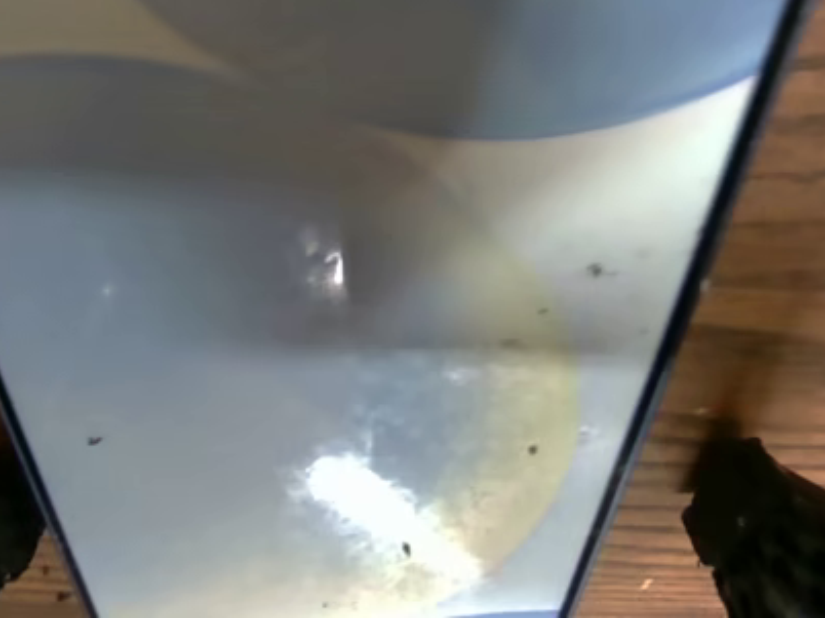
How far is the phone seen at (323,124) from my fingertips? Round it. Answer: 0.06 m.
